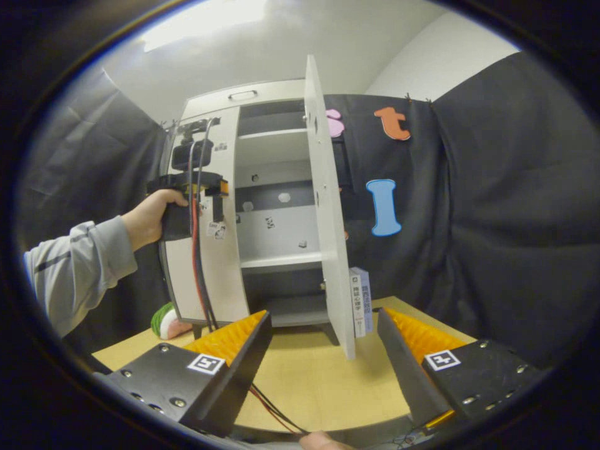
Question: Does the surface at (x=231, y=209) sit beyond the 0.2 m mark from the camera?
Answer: Yes.

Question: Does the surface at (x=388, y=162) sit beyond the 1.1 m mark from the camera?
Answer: No.

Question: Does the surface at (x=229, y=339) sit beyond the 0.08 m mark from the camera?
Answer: Yes.

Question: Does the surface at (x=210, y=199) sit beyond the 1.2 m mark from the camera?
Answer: No.

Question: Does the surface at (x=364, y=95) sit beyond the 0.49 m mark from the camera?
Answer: Yes.

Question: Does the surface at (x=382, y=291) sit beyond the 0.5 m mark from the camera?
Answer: Yes.

